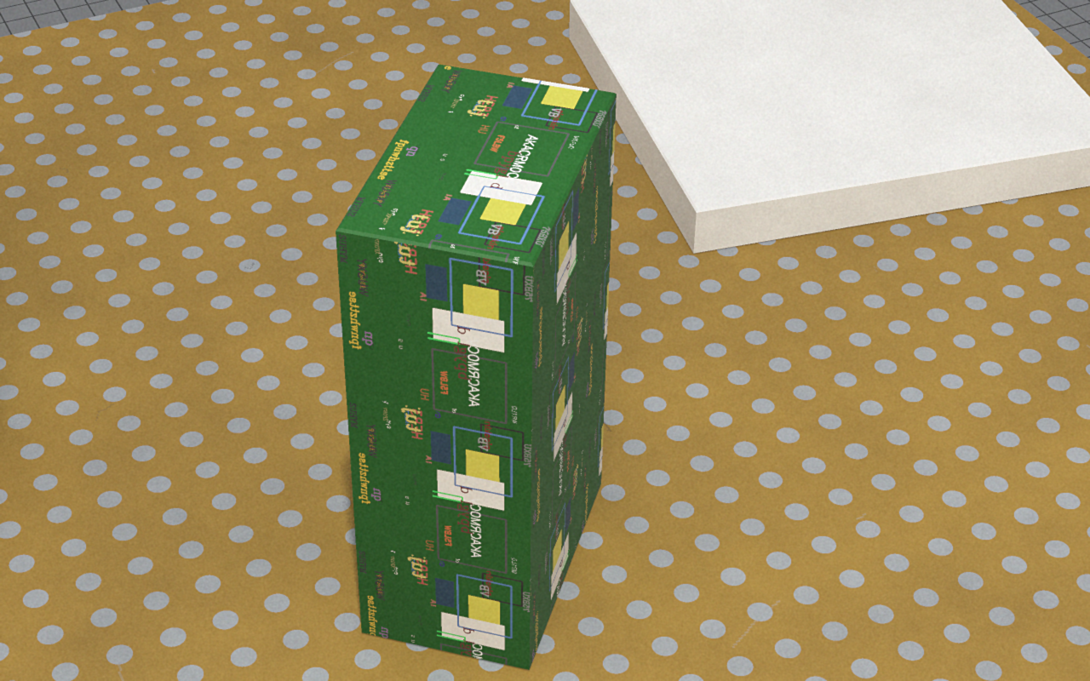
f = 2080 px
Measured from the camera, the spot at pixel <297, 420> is 78.9 centimetres away.
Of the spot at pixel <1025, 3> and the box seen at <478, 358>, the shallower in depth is the box seen at <478, 358>.
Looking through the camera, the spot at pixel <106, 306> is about 84.2 centimetres away.
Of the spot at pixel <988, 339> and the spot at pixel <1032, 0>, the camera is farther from the spot at pixel <1032, 0>.
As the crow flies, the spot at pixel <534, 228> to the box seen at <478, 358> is 4.4 centimetres.
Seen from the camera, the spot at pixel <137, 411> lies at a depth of 79.2 centimetres.
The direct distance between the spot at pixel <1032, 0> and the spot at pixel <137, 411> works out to 172.2 centimetres.
